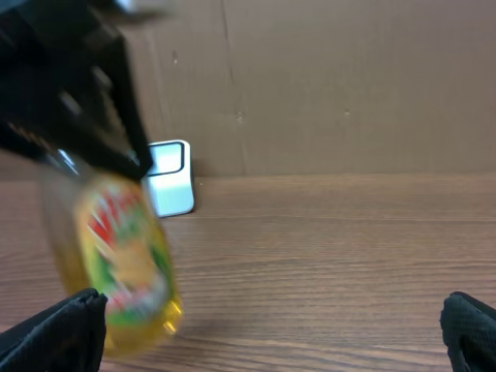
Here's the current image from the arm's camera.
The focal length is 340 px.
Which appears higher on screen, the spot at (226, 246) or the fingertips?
The spot at (226, 246) is higher in the frame.
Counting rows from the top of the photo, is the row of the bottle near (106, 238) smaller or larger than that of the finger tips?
The row number is smaller for the bottle near (106, 238).
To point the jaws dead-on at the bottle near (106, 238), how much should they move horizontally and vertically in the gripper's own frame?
Shift 9.5 centimeters left and 3.0 centimeters down.
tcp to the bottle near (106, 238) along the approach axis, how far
Approx. 7.9 centimeters.
